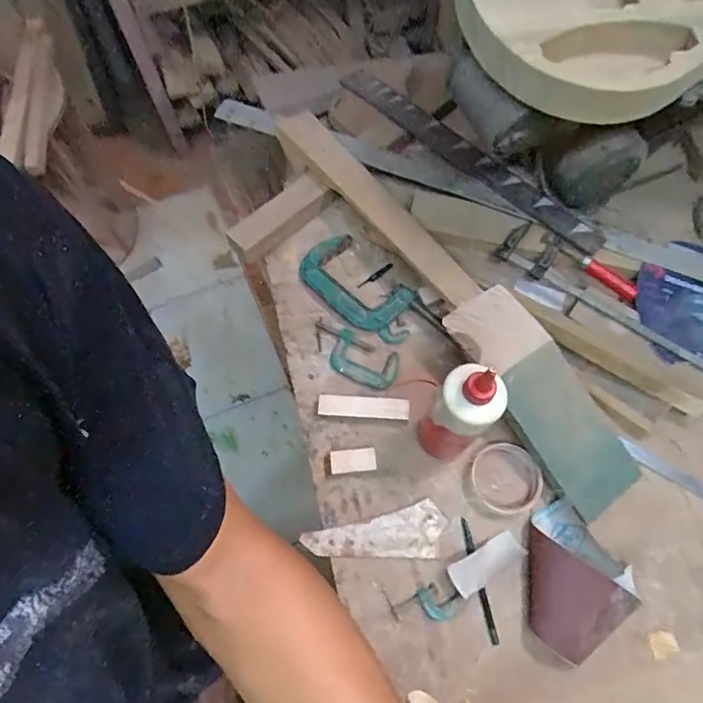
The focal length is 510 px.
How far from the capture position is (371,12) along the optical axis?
1.483 m

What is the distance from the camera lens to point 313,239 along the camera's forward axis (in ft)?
2.599

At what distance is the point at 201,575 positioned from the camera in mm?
306

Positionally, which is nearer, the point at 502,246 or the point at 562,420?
the point at 562,420

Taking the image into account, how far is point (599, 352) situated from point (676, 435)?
141mm

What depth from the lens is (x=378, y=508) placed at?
2.117ft

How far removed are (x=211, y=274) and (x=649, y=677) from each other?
1.381 m

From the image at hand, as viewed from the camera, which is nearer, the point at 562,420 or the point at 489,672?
the point at 489,672

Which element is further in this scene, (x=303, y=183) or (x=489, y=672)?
(x=303, y=183)

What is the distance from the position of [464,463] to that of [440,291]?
23.3cm

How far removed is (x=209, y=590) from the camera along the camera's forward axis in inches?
12.15

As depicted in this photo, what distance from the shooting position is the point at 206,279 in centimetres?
156.3

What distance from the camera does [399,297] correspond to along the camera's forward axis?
0.750m

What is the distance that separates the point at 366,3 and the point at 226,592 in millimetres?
1593

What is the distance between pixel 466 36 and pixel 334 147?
250mm

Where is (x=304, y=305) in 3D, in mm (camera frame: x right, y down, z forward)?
(-69, -67, 756)

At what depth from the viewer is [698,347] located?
703 millimetres

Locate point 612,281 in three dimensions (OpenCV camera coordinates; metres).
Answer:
(0.379, -0.102, 0.746)

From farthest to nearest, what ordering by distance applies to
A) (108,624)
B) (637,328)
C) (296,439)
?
(296,439)
(637,328)
(108,624)

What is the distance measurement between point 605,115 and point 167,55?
124.9 cm

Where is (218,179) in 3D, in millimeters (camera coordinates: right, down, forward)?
(-416, -539, 1605)

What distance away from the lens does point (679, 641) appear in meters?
0.592

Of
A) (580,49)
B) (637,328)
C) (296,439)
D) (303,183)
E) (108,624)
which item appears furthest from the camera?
(296,439)
